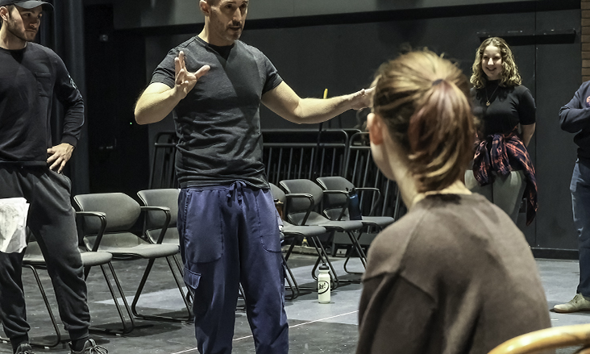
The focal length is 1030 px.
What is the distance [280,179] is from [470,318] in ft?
28.5

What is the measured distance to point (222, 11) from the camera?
346cm

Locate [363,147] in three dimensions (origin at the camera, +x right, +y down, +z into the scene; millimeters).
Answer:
(634, -268, 9546)

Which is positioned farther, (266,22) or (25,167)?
(266,22)

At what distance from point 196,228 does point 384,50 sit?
6.38 metres

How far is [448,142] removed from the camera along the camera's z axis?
59.0 inches

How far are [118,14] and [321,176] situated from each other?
10.3 ft

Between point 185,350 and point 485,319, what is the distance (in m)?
3.92

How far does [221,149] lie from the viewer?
139 inches

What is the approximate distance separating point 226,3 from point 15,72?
1.45m

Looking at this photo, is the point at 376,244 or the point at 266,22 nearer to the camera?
the point at 376,244

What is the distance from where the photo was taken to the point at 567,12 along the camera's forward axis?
8.60 m

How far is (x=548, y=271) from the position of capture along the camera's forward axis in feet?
25.7

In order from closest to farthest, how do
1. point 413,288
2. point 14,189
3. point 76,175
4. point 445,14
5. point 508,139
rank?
point 413,288 < point 14,189 < point 508,139 < point 445,14 < point 76,175

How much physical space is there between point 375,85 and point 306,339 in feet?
12.9

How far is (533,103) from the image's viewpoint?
5.72 m

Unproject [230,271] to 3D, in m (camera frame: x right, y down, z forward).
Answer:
(-0.22, 0.32, 3.52)

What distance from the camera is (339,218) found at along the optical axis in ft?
26.2

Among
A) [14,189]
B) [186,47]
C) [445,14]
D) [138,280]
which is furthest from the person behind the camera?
[445,14]

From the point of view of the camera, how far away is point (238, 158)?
353 centimetres

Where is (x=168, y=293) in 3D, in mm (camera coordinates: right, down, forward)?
(-876, 805, 7129)

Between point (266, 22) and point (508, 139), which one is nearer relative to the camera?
point (508, 139)

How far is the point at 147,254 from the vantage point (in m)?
5.83
